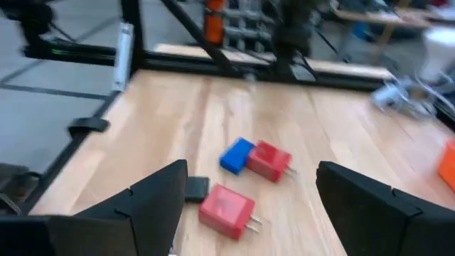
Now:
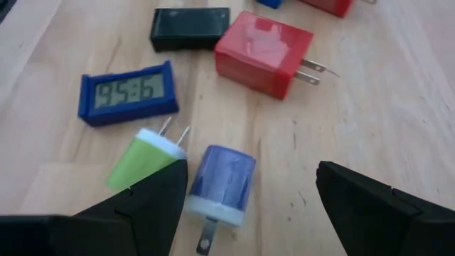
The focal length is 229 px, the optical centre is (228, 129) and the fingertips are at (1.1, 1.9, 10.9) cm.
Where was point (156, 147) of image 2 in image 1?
out of view
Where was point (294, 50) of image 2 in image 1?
[244, 212]
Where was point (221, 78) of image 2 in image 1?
[201, 224]
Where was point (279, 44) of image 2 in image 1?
[235, 208]
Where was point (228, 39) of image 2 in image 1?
[207, 203]
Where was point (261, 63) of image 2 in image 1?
[224, 220]
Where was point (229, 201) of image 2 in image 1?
out of view
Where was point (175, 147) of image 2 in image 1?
out of view
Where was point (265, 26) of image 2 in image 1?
[228, 196]
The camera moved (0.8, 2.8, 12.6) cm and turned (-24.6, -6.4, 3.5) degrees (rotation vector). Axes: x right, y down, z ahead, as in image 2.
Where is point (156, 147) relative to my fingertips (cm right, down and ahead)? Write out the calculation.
Match in image 1: out of view, so can't triangulate
Depth by eye ≈ 11.2 cm
Right of the camera = (x − centre x) × depth / focal length = (156 − 228) × 11.2 / 229 = -3.5 cm
Down from the camera = (y − centre y) × depth / focal length = (147 − 129) × 11.2 / 229 = 0.9 cm
Offset = (right, down, depth) − fingertips = (-3.5, 0.9, 11.2) − (1.1, 1.9, 10.9) = (-4.6, -1.0, 0.3) cm
Would closing now pinch that exact spot? maybe
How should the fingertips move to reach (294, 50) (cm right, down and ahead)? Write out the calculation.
Match in image 1: (244, 212)
Lens distortion: small
With the camera's turn undone = (244, 212) rotated by (24.6, 6.4, -3.5) degrees = (271, 109)
Shift in y = 109 − 50 = 59 px
Pixels from centre = 109 − 129 = -20 px
Depth = (focal length × move down − pixels from centre × move ahead) / shift = (229 × 2.8 − (-20) × 12.6) / 59 = (641.2 − (-252)) / 59 = 893.2 / 59 = 15.1 cm
Right of the camera = (x − centre x) × depth / focal length = (294 − 228) × 15.1 / 229 = 4.4 cm
Down from the camera = (y − centre y) × depth / focal length = (50 − 129) × 15.1 / 229 = -5.2 cm
Offset = (right, down, depth) − fingertips = (4.4, -5.2, 15.1) − (1.1, 1.9, 10.9) = (3.3, -7.1, 4.2) cm
Would closing now pinch that exact spot? no
